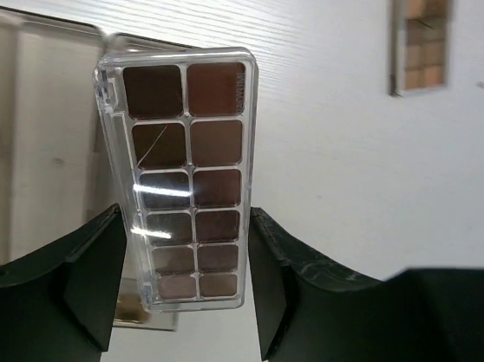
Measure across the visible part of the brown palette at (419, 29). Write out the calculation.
Physical size ≈ 5.1 cm
Edge pixels: (392, 29), (448, 30)
Apparent size = √((448 − 392)² + (30 − 29)²) = 56 px
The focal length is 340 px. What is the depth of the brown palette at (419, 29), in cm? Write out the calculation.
Depth = focal length × physical size ÷ apparent size = 340 × 5.1 ÷ 56 = 31.0 cm
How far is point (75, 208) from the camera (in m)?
0.311
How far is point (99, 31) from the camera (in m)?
0.271
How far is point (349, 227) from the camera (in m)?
0.351
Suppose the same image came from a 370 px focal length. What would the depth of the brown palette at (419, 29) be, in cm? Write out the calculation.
Depth = focal length × physical size ÷ apparent size = 370 × 5.1 ÷ 56 = 33.7 cm
